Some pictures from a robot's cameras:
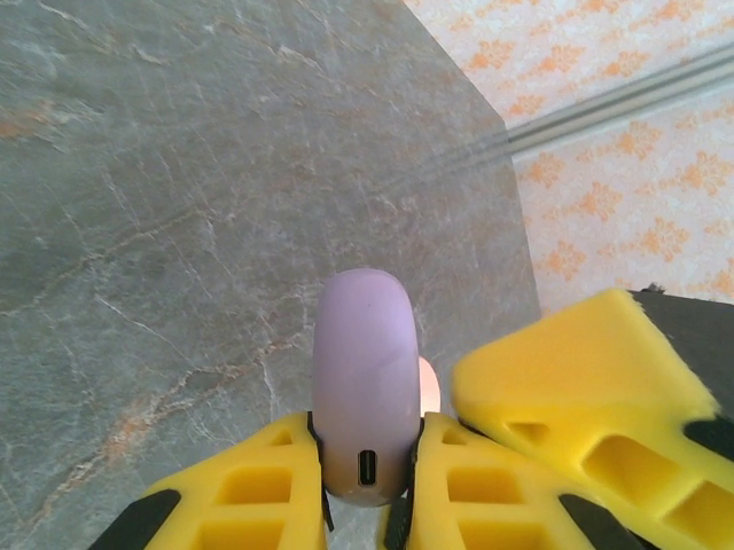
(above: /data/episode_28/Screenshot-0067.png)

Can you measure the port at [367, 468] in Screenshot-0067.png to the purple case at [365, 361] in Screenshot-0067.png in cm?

About 2 cm.

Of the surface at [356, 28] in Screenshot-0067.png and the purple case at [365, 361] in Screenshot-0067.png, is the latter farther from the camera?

Nope.

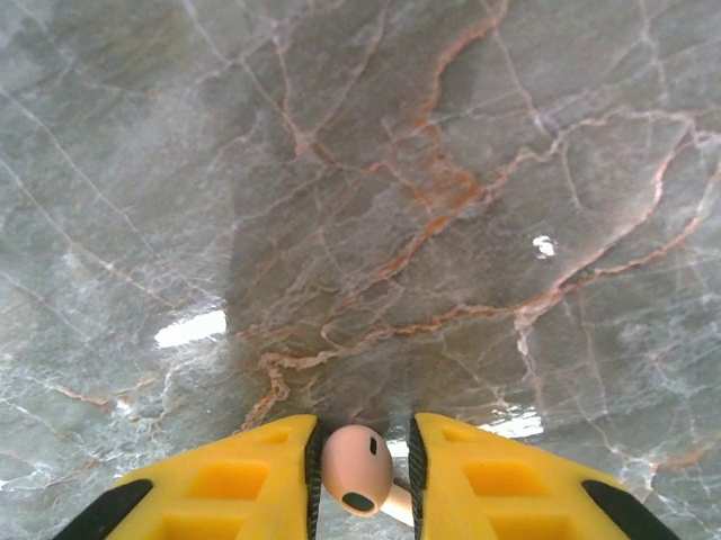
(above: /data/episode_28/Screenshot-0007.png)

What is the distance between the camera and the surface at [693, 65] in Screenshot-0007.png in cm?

About 6 cm.

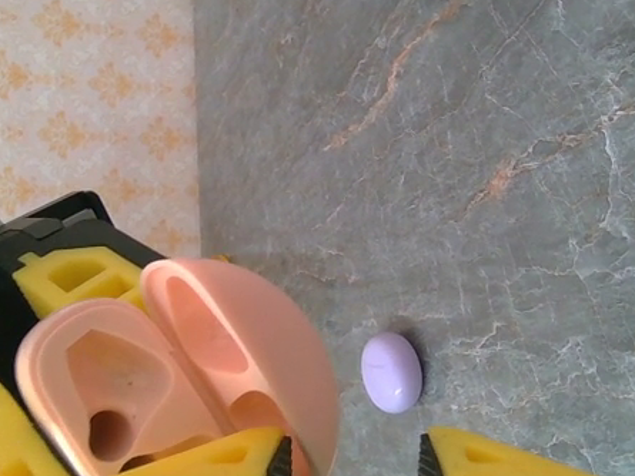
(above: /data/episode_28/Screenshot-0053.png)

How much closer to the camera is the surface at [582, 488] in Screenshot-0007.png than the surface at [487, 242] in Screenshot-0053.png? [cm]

22 cm.

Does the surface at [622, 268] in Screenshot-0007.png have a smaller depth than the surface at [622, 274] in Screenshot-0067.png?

Yep.

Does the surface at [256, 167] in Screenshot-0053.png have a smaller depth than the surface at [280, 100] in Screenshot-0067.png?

Nope.

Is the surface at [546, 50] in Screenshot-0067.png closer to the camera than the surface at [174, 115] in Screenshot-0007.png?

Nope.

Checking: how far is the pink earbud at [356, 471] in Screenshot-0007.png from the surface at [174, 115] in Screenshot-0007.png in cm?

About 7 cm.

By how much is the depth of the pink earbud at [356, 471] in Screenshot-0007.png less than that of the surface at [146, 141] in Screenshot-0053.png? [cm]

71 cm.

